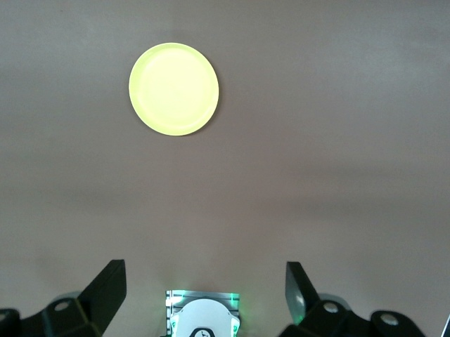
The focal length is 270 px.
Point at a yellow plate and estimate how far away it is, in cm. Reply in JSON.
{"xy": [174, 84], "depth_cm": 57.1}
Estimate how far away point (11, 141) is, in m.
0.61
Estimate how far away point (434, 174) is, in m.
0.62
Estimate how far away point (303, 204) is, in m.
0.64
